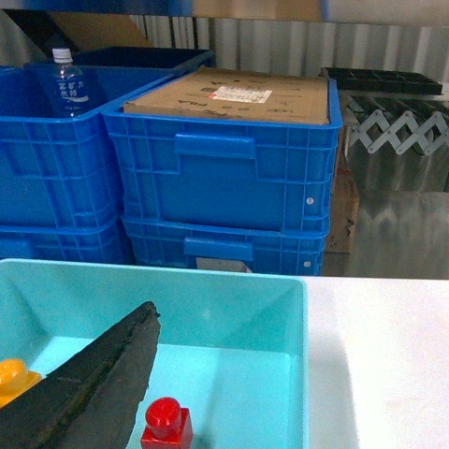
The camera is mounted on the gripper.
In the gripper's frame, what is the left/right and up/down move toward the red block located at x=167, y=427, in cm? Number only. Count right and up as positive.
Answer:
(-9.4, -19.7)
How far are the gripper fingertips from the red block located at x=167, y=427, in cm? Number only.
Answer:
23.8
